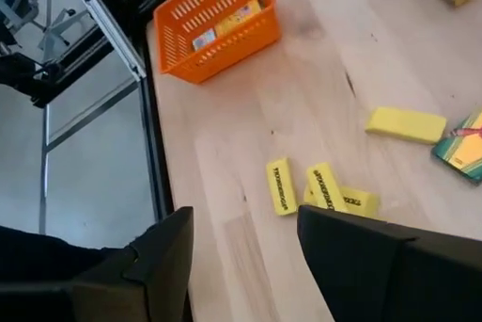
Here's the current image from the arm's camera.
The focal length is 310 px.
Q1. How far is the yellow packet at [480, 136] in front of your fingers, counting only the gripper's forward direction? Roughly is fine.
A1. 12 centimetres

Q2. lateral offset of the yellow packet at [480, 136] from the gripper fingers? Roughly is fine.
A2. 18 centimetres to the right

